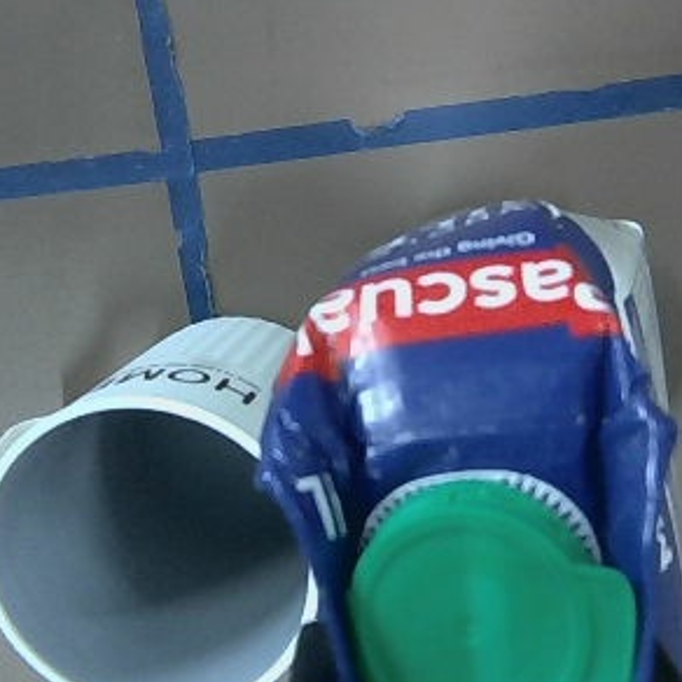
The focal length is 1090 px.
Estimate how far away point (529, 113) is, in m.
0.320
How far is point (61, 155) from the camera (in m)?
0.338
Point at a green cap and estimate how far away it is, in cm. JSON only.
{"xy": [493, 631], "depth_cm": 12.5}
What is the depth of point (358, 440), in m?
0.138
